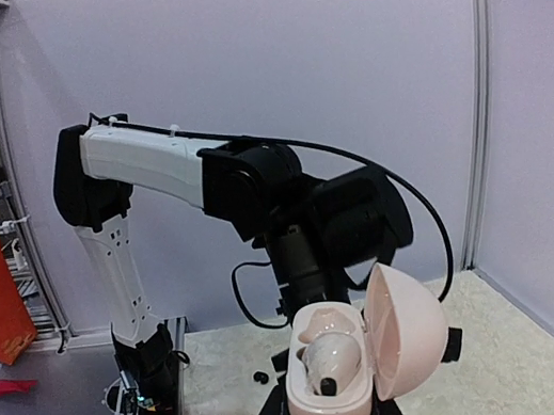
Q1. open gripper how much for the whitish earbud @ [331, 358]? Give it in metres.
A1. I'd estimate 0.013 m.

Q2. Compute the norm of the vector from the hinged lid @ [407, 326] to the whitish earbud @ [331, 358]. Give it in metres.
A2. Close to 0.019 m.

